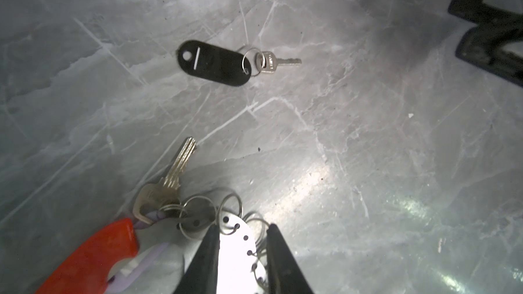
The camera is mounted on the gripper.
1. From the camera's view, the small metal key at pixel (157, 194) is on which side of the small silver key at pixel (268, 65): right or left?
Left.
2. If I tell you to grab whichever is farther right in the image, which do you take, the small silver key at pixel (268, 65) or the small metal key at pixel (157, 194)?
The small silver key.
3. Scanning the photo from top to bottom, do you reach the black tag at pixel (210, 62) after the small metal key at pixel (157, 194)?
No.
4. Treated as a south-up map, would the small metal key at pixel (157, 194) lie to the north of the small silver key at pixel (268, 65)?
Yes.
